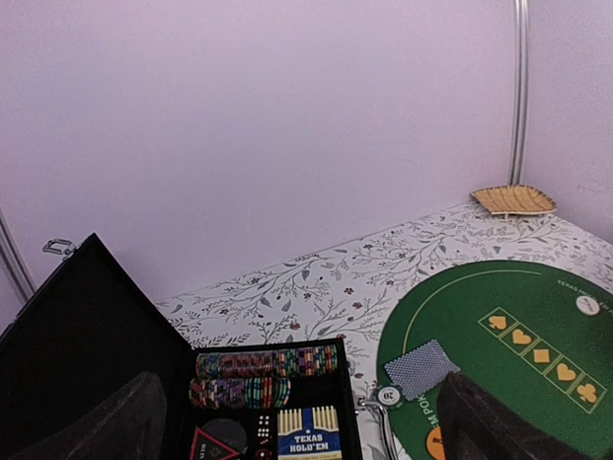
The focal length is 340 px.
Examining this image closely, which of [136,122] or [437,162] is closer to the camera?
[136,122]

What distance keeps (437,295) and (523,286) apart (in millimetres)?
166

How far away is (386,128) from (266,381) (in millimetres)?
503

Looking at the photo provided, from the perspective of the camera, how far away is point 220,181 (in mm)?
541

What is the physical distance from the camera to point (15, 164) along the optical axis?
380mm

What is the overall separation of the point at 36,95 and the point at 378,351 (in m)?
0.624

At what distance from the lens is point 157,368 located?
35.5 centimetres

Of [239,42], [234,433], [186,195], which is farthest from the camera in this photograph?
[186,195]

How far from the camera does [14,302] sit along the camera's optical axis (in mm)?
422

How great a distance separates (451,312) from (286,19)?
535 millimetres

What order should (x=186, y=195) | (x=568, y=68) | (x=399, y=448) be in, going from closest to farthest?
(x=399, y=448) → (x=186, y=195) → (x=568, y=68)

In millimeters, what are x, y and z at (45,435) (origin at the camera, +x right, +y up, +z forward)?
(-211, -169, 181)

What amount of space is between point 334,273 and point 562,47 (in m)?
0.785

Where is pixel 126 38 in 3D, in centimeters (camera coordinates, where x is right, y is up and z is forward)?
(-26.1, 27.9, 38.8)

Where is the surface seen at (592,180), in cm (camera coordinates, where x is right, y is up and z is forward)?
(71.2, 12.1, 62.1)

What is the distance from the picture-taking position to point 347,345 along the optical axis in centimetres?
45.6

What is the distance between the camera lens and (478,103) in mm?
703

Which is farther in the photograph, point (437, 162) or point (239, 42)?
point (437, 162)

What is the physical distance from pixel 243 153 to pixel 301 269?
0.785 feet

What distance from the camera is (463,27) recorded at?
603 mm

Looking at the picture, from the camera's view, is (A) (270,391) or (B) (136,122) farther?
(B) (136,122)

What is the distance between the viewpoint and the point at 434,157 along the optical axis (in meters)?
0.709

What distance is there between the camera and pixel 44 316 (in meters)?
0.235
